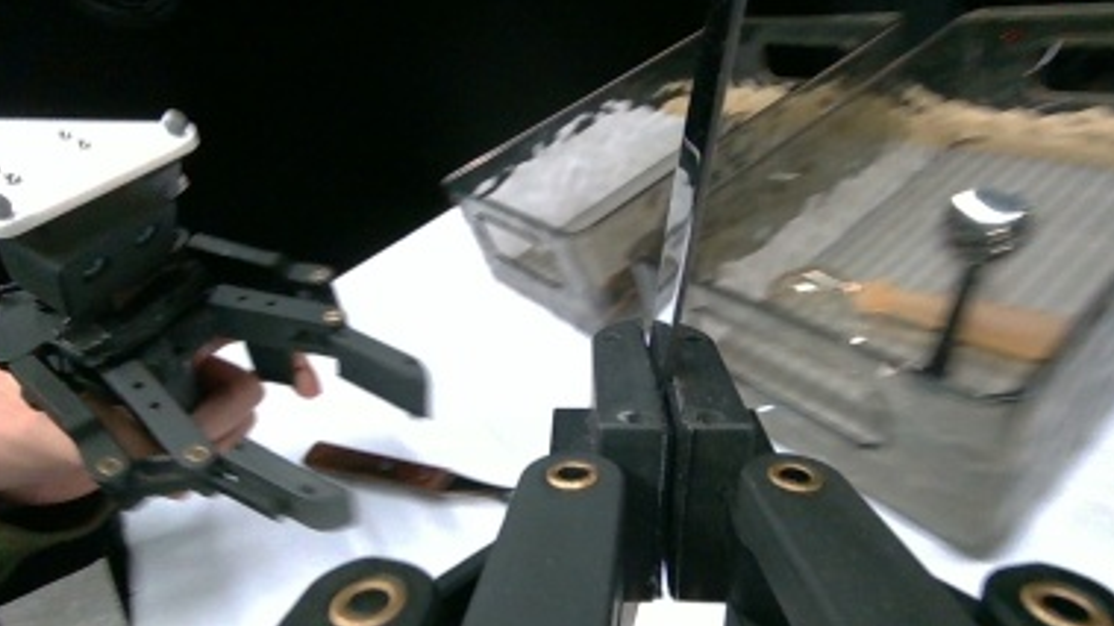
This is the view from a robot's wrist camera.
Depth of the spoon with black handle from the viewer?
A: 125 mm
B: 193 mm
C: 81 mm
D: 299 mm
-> D
